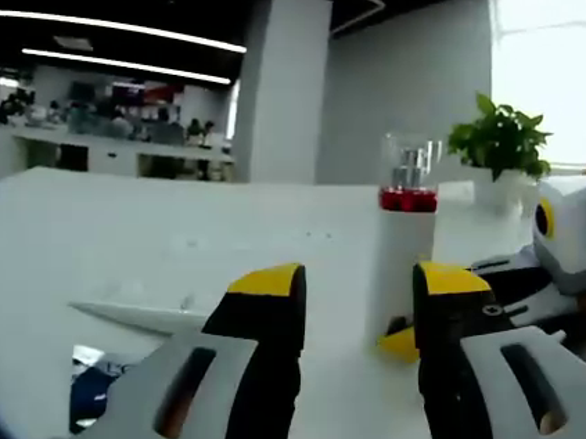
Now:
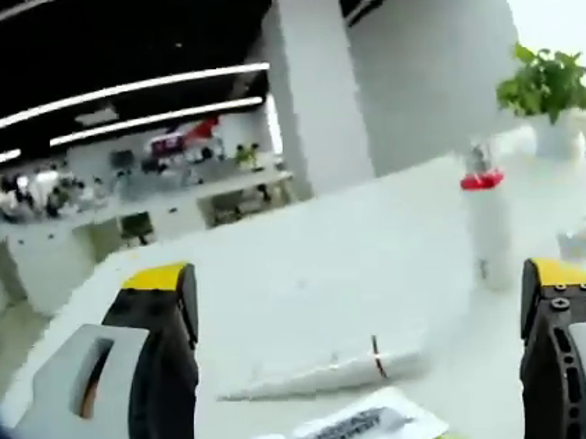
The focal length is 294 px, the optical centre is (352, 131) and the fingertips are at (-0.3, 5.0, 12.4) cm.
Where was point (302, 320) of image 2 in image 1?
[181, 270]
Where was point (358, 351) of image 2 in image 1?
[206, 308]
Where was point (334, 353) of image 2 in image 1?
[186, 301]
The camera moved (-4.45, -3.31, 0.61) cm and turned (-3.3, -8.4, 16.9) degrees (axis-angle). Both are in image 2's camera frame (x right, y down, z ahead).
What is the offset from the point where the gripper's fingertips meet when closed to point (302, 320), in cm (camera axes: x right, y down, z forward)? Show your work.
Match in image 1: (181, 270)
Lens distortion: too large to triangulate
Estimated depth ≈ 28.2 cm
Right of the camera ≈ -5.6 cm
Down from the camera ≈ 21.5 cm
Offset = (right, down, depth) - fingertips = (-5.6, 21.5, 28.2) - (-0.3, 5.0, 12.4) = (-5.3, 16.5, 15.8) cm
Between the fingers? no
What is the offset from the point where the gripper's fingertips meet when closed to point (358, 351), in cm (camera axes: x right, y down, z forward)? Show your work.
Match in image 1: (206, 308)
Lens distortion: too large to triangulate
Estimated depth ≈ 19.0 cm
Right of the camera ≈ 0.5 cm
Down from the camera ≈ 17.8 cm
Offset = (right, down, depth) - fingertips = (0.5, 17.8, 19.0) - (-0.3, 5.0, 12.4) = (0.8, 12.8, 6.6) cm
Between the fingers? no
